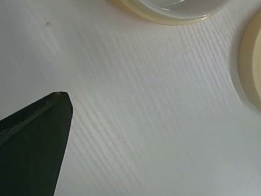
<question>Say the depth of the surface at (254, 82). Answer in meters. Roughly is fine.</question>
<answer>The surface at (254, 82) sits about 0.33m away.</answer>
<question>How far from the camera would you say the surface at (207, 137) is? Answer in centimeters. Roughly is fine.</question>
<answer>Around 34cm.</answer>
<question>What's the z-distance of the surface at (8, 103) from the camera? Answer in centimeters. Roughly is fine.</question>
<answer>It's roughly 29cm from the lens.</answer>
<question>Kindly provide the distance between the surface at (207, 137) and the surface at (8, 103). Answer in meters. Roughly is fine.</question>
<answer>approx 0.16m</answer>
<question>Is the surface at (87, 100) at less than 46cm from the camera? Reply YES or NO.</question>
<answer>YES</answer>
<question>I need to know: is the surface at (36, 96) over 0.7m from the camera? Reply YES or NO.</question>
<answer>NO</answer>
